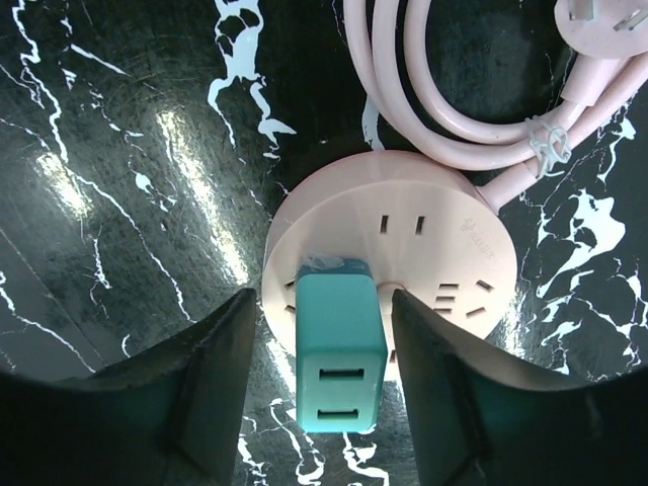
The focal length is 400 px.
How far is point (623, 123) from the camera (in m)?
0.151
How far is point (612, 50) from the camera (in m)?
0.115
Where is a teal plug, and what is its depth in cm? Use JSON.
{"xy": [340, 334], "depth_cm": 11.5}
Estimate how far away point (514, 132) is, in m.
0.142
